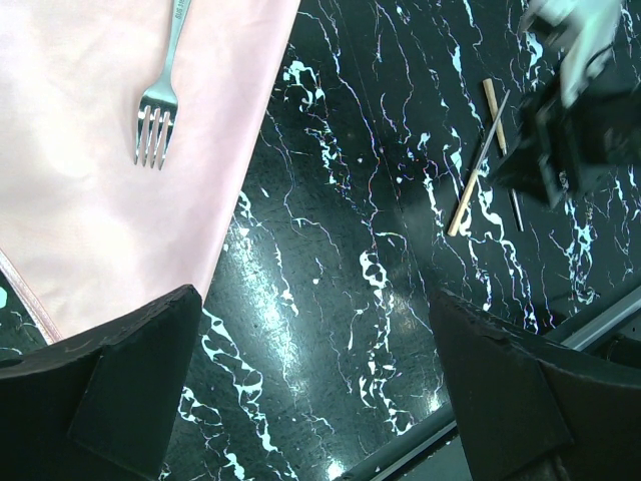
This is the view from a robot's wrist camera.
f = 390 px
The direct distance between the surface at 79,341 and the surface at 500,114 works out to 48.2 centimeters.
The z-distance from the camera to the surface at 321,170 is 37.0 centimeters.
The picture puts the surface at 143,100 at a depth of 29.9 centimeters.
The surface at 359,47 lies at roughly 38.0 centimeters from the camera.
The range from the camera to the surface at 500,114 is 45.3 centimeters.
